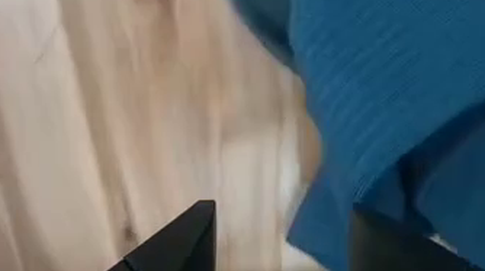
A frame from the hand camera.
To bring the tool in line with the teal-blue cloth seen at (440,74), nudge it right.
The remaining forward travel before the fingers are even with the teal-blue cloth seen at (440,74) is 4.9 centimetres.
